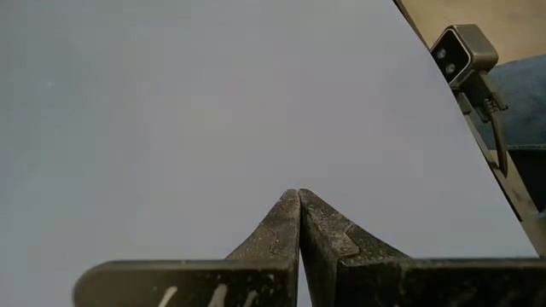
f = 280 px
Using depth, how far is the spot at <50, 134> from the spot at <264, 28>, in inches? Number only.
9.4

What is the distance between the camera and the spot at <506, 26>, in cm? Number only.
134.7

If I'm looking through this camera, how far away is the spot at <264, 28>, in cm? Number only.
30.9

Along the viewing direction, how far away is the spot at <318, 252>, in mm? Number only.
75

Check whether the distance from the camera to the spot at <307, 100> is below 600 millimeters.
Yes.

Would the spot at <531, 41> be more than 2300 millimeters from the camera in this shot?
No.

